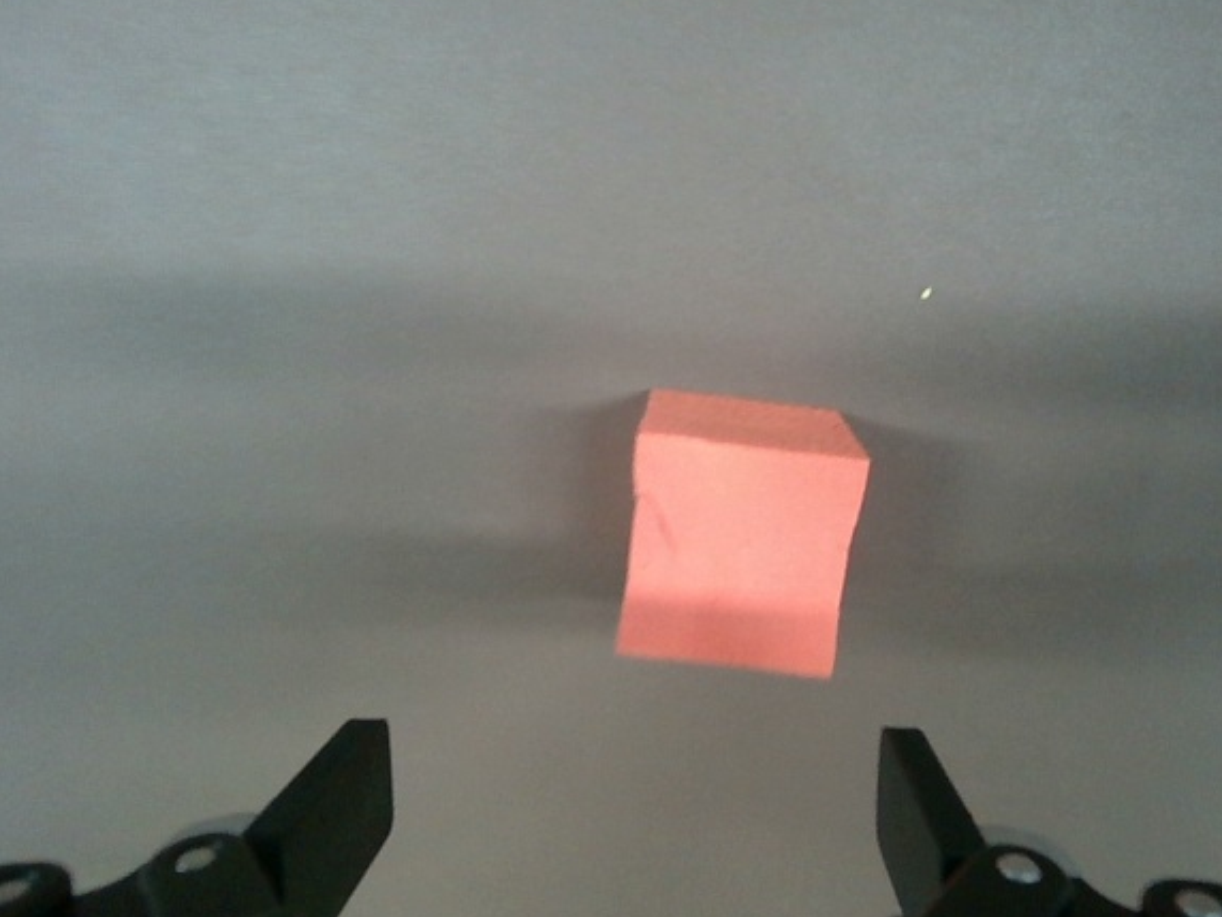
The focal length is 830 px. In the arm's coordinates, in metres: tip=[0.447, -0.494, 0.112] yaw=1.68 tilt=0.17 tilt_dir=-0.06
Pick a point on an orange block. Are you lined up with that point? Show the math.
Orange block: at (750, 488)
Spot straight below the gripper: (654, 645)
Gap right in the picture ≈ 0.026 m
Gap up in the picture ≈ 0.043 m
Picture right, in the arm's axes = (cos(yaw), sin(yaw)) = (cos(1.68), sin(1.68)) = (-0.109, 0.994)
Picture up, in the arm's axes = (-sin(yaw), cos(yaw)) = (-0.994, -0.109)
Move = gap right × picture right + gap up × picture up = 0.026 × (-0.109, 0.994) + 0.043 × (-0.994, -0.109) = (-0.046, 0.021) m
Goal = tip + move = (0.447, -0.494) + (-0.046, 0.021) = (0.401, -0.473) m
Length of the move = √((-0.046)² + 0.021²) = 0.051 m
Lined up (within 0.02 m)? 0.051 ≥ 0.02, so no
